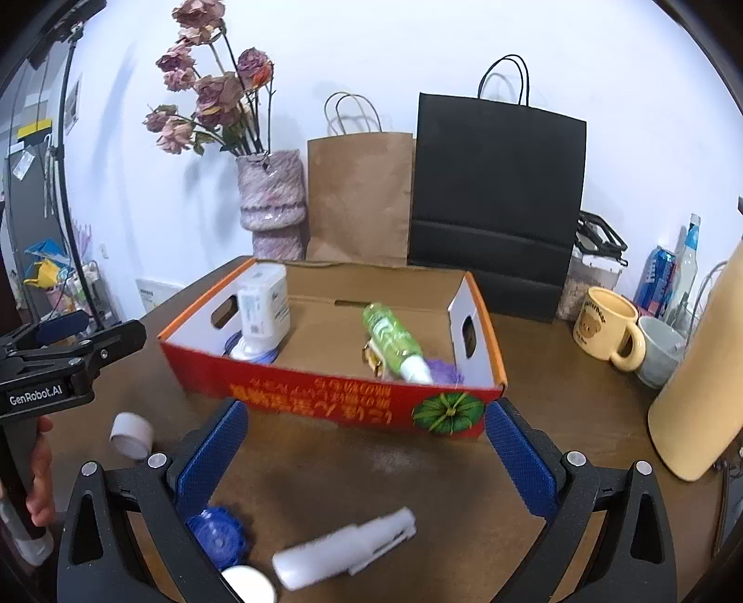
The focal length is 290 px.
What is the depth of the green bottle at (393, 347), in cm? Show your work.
True span: about 3.1 cm
Endpoints: (382, 354), (412, 337)
Span in pixels = sqrt((412 - 382)^2 + (354 - 337)^2) = 34 px
Distance = focal length * true span / span in pixels = 290 * 3.1 / 34 = 26.4 cm
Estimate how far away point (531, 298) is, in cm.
38.4
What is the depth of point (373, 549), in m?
0.132
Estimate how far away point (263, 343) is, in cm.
29.7
